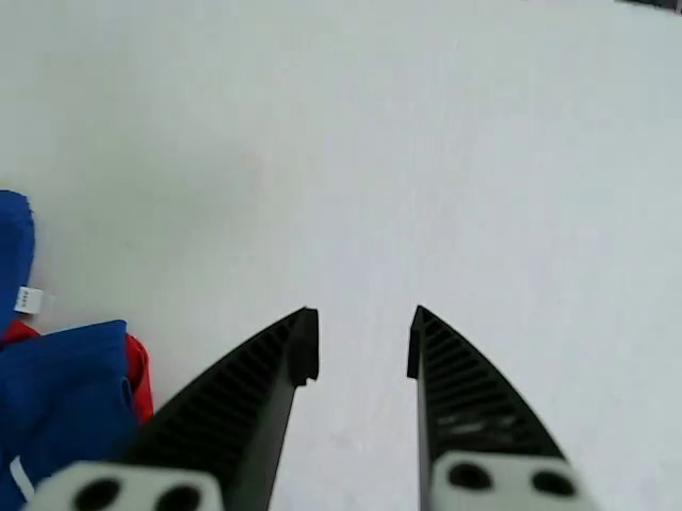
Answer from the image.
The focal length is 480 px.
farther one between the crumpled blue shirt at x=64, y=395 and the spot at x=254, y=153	The spot at x=254, y=153.
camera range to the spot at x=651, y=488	25cm.
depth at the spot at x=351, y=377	26cm.
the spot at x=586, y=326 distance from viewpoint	26cm.
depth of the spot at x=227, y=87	28cm.
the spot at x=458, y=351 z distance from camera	11cm.
